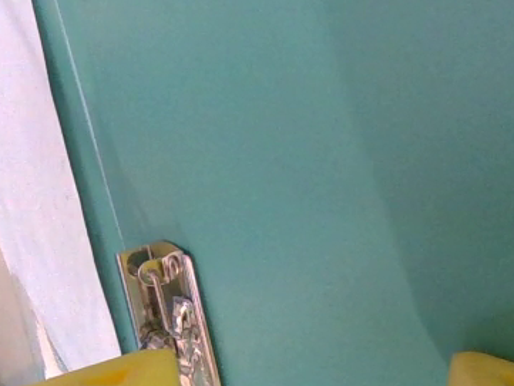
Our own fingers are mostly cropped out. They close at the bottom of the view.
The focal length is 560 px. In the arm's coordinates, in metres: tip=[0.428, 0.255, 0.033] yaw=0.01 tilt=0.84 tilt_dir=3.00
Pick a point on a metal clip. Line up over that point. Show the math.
Metal clip: at (158, 272)
Spot straight below the gripper: (380, 336)
Gap right in the picture ~ -0.077 m
Gap up in the picture ~ -0.017 m, ignoring height (the point only appears above the landing spot because of the viewpoint)
Picture right, in the arm's axes = (cos(yaw), sin(yaw)) = (cos(0.01), sin(0.01)) = (1.000, 0.010)
Picture up, in the arm's axes = (-sin(yaw), cos(yaw)) = (-0.010, 1.000)
Move = gap right * picture right + gap up * picture up = -0.077 * (1.000, 0.010) + (-0.017) * (-0.010, 1.000) = (-0.077, -0.018) m
Goal = tip + move = (0.428, 0.255) + (-0.077, -0.018) = (0.351, 0.237) m
Distance to move = sqrt((-0.077)**2 + (-0.018)**2) = 0.079 m
Lined up already (within 0.02 m)? 0.079 >= 0.02, so no
